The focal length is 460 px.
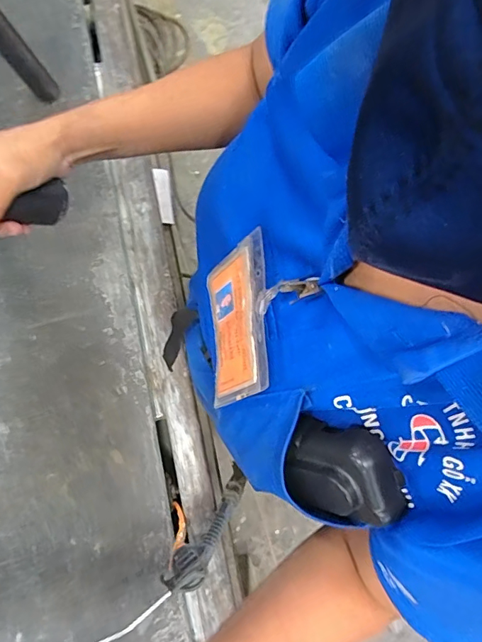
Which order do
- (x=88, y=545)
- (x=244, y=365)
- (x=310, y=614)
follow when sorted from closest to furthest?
(x=244, y=365) < (x=310, y=614) < (x=88, y=545)

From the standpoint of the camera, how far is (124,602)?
632 millimetres

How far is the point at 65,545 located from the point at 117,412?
19.2cm

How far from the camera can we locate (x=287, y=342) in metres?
0.277

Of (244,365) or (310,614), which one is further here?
(310,614)

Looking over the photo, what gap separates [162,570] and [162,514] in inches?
2.81

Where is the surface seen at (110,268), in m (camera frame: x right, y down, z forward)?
(-0.200, -0.080, 0.713)

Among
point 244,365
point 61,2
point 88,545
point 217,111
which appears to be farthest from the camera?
point 61,2

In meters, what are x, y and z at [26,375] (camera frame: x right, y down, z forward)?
(-0.318, 0.081, 0.686)

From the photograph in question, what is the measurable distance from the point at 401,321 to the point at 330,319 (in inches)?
1.82

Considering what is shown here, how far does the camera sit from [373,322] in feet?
0.714

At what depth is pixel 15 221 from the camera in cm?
36.1

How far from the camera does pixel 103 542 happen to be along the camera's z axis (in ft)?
2.126

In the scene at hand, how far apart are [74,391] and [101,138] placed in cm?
41.1

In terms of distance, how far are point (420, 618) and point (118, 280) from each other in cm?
57.6

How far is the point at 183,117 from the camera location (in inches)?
15.86

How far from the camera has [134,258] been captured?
28.43 inches

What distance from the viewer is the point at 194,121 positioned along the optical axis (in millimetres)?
409

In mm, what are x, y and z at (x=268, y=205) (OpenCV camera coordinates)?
(18, -75, 301)

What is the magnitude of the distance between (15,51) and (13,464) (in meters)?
0.597

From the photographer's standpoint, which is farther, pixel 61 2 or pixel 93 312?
pixel 61 2

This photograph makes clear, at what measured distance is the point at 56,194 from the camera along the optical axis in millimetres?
378

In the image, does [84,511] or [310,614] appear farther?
[84,511]
